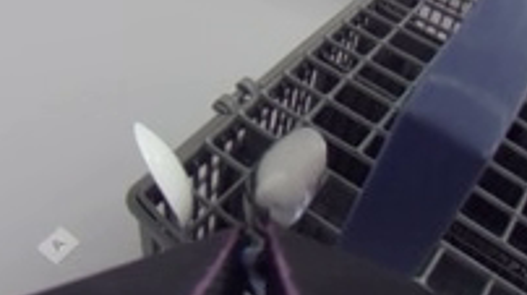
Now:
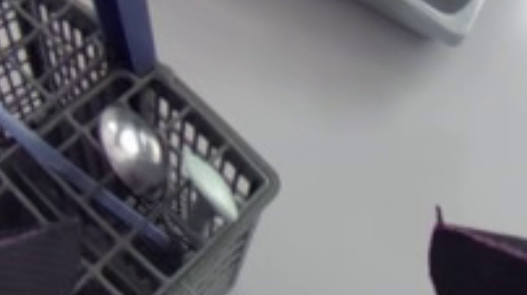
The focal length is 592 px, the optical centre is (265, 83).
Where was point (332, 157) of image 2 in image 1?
out of view
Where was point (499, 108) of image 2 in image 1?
out of view
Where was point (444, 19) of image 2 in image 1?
out of view
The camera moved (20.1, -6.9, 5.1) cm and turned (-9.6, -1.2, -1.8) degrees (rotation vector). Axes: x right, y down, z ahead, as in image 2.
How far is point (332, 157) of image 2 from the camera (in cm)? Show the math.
Match in image 1: out of view, so can't triangulate
Depth by eye ~ 33.7 cm
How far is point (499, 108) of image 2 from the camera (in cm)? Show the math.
Match in image 1: out of view, so can't triangulate
Depth by eye ~ 37.3 cm
